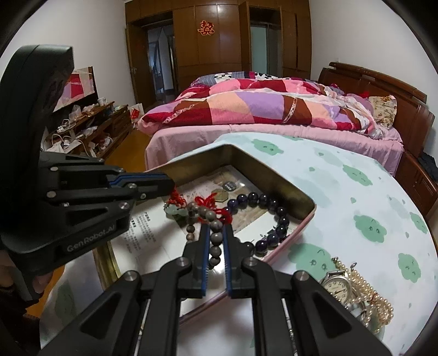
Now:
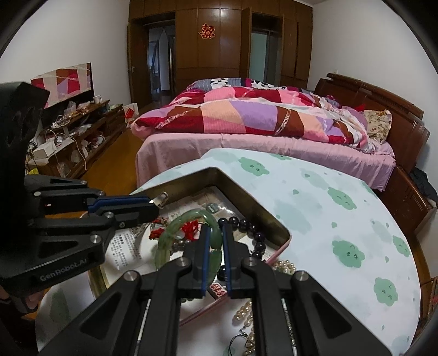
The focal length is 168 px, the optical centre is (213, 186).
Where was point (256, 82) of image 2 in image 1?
[260, 75]
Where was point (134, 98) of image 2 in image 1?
[138, 98]
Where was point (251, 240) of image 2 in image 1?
[273, 216]
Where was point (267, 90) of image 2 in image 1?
[272, 81]
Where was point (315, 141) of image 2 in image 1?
[323, 128]
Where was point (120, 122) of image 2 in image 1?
[127, 123]
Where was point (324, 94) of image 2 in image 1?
[328, 83]
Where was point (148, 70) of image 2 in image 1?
[150, 70]
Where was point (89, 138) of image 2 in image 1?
[96, 140]
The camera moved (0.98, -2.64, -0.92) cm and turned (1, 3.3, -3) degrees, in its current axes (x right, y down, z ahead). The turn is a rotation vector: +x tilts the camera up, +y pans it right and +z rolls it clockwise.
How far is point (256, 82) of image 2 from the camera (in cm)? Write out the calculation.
In image 1: (260, 75)
Lens distortion: too large to triangulate
Estimated depth ≈ 177.4 cm
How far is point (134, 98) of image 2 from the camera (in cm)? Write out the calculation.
In image 1: (138, 98)
Lens distortion: too large to triangulate
Estimated depth ≈ 274.5 cm
